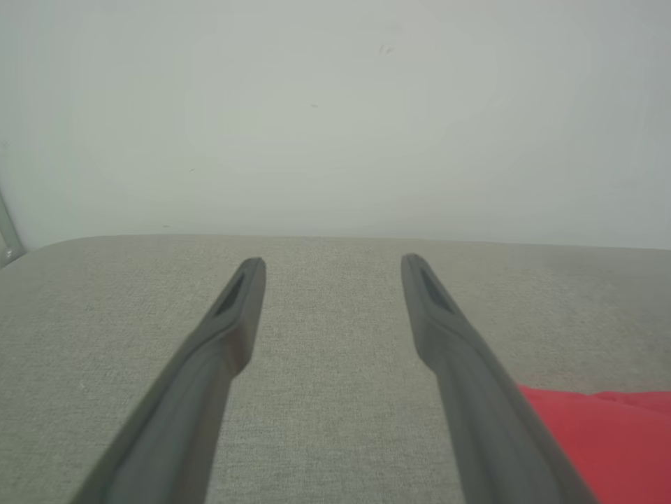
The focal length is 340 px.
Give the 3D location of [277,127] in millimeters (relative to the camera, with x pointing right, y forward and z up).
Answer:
(-99, 583, 211)

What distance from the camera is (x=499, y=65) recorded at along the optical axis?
54.6 cm

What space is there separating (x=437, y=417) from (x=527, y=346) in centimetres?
12.6

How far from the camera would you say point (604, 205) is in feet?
2.265

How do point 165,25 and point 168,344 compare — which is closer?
point 168,344

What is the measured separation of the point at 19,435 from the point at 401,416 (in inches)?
10.09

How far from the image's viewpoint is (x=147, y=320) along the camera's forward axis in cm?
32.3

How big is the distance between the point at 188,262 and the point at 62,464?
0.781 ft

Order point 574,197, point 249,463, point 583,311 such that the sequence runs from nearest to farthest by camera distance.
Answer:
1. point 249,463
2. point 583,311
3. point 574,197

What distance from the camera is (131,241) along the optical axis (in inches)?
18.85

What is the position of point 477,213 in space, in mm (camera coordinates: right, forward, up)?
(287, 683, 79)

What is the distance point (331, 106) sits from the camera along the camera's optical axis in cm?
56.8

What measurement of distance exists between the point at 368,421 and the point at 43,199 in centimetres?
71.5

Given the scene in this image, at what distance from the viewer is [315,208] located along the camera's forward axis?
2.168ft

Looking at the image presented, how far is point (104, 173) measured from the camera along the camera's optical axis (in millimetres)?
613

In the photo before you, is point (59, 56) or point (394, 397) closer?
point (394, 397)

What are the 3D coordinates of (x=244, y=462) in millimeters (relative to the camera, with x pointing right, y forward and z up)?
(-57, 218, -131)

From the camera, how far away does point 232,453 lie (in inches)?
8.75

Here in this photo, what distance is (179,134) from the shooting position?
583mm

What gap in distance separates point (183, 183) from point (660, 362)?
2.301 feet

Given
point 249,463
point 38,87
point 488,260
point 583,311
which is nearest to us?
point 249,463

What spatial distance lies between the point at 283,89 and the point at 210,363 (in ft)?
1.848

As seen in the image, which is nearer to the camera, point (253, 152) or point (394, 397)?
point (394, 397)
